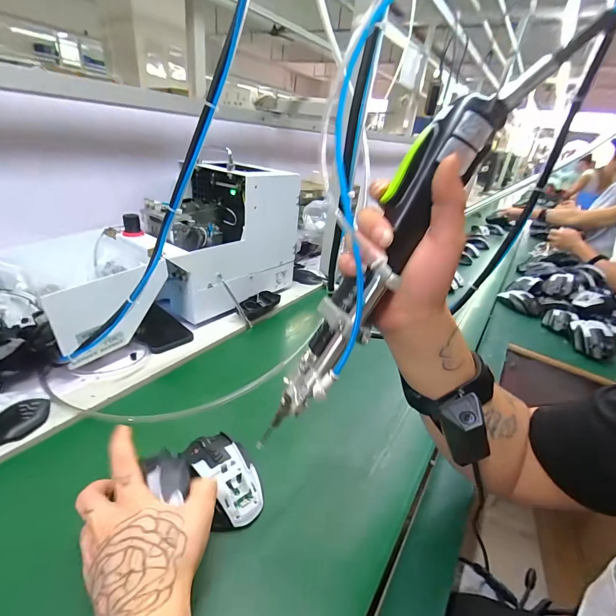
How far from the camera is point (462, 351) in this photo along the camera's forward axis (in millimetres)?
281

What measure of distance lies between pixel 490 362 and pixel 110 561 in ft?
2.239

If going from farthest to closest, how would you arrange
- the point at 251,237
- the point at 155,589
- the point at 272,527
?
the point at 251,237, the point at 272,527, the point at 155,589

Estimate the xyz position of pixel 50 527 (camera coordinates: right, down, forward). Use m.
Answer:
(-0.302, 0.257, 0.392)

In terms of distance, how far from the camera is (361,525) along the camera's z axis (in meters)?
0.396

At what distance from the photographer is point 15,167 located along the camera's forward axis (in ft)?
1.682

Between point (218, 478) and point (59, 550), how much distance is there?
21.3cm

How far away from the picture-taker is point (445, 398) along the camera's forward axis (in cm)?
29.0

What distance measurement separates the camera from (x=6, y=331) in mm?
394

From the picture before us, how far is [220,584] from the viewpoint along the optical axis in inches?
12.61

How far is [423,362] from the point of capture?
11.17 inches

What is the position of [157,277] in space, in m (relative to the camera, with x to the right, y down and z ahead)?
(-0.242, -0.049, 0.538)

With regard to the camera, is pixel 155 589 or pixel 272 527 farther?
pixel 272 527

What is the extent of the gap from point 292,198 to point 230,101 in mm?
427

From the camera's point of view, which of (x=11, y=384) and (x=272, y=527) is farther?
(x=11, y=384)

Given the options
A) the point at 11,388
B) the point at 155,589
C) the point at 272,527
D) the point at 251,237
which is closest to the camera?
the point at 155,589

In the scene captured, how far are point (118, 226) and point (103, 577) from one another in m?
0.570

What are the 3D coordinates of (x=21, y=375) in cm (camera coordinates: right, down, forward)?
(-41.1, 9.7, 47.9)

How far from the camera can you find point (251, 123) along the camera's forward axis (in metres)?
0.844

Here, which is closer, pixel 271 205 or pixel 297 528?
pixel 297 528

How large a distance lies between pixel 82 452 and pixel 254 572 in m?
0.281

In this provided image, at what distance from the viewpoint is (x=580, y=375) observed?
693 millimetres
